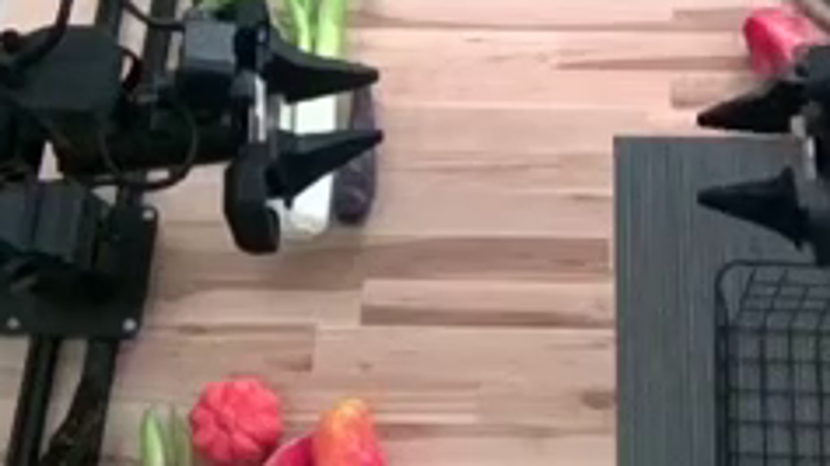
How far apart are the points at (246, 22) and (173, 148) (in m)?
0.103
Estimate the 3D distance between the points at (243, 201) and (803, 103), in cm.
41.7
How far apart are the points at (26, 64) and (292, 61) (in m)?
0.174
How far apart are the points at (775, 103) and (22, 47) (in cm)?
52.1
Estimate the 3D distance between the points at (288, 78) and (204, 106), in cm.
8.6
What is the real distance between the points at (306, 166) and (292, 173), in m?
0.010
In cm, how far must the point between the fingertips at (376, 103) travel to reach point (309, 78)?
5.3
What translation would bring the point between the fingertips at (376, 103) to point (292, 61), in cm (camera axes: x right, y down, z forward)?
-5.8, -2.9, -0.3
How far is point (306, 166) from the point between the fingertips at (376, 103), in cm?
6.5
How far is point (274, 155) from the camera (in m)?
0.714
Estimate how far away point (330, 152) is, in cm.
75.0
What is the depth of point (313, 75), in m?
0.787
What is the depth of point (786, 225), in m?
0.786
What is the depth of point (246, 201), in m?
0.691
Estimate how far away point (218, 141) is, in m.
0.740
